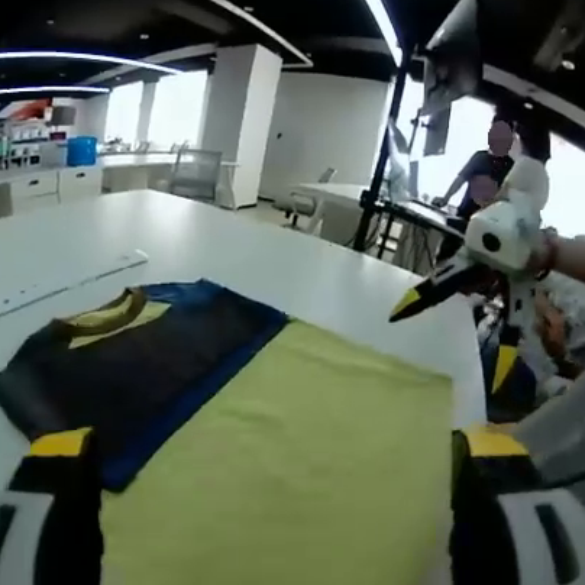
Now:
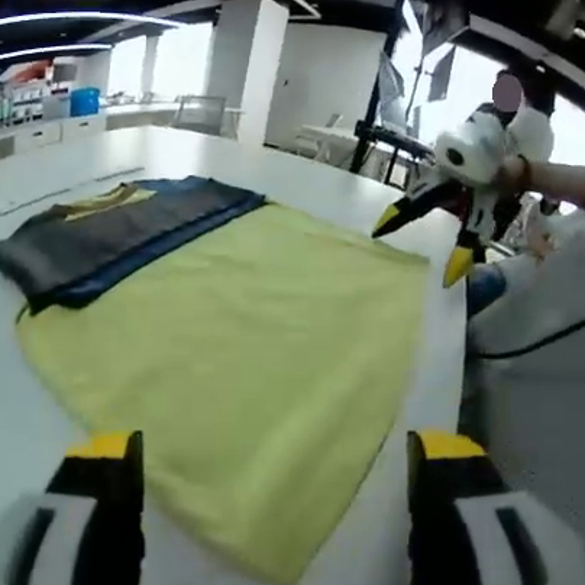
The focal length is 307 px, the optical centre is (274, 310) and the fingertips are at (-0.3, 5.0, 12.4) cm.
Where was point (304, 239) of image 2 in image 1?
[332, 372]
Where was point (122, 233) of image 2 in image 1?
[140, 380]
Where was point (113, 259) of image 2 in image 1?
[137, 425]
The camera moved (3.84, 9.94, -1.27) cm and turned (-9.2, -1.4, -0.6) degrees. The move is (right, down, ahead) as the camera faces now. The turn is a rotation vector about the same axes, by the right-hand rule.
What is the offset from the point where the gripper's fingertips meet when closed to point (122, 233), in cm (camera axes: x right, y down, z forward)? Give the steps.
Same point in image 1: (140, 380)
Lens distortion: too large to triangulate
Estimated depth ≈ 28.0 cm
Right of the camera ≈ -15.6 cm
Down from the camera ≈ -7.9 cm
Offset = (right, down, depth) − fingertips = (-15.6, -7.9, 28.0) − (-0.3, 5.0, 12.4) = (-15.3, -12.9, 15.6) cm
Would the fingertips close on that exact spot? no
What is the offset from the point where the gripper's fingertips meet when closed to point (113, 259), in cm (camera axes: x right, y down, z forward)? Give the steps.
Same point in image 1: (137, 425)
Lens distortion: too large to triangulate
Estimated depth ≈ 24.4 cm
Right of the camera ≈ -14.3 cm
Down from the camera ≈ -4.5 cm
Offset = (right, down, depth) − fingertips = (-14.3, -4.5, 24.4) − (-0.3, 5.0, 12.4) = (-14.0, -9.5, 12.0) cm
Would the fingertips close on that exact spot? no
